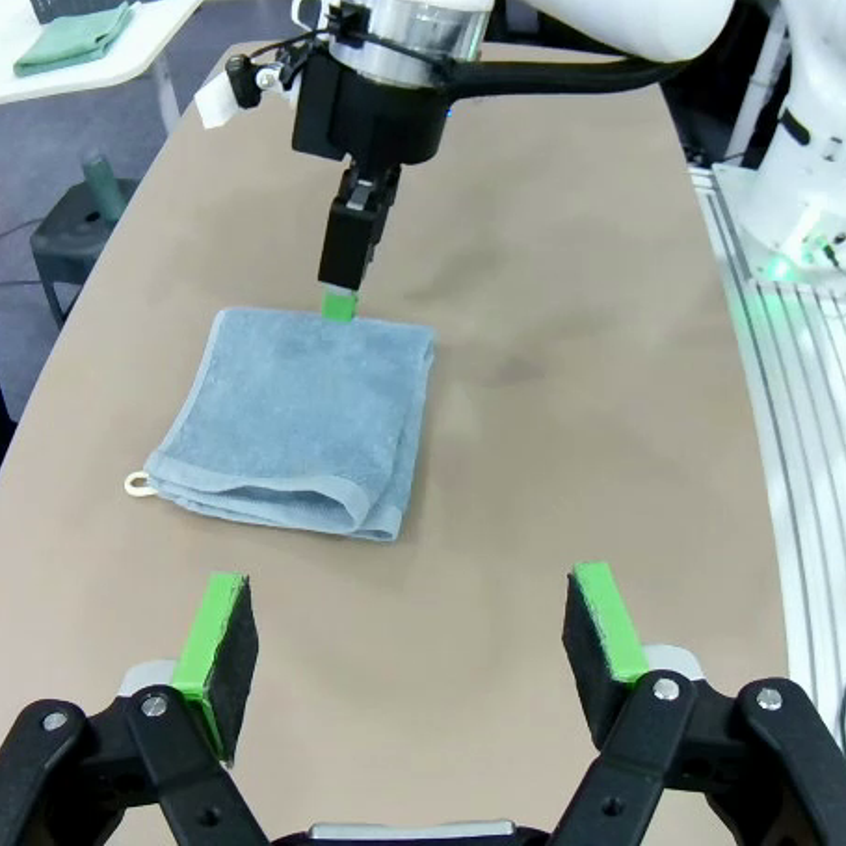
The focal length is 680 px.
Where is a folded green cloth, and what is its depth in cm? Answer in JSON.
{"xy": [73, 38], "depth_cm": 88.7}
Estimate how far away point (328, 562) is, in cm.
43.9
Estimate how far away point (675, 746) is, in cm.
8.4
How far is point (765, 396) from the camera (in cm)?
67.4
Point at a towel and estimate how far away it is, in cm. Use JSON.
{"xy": [290, 421], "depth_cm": 49.7}
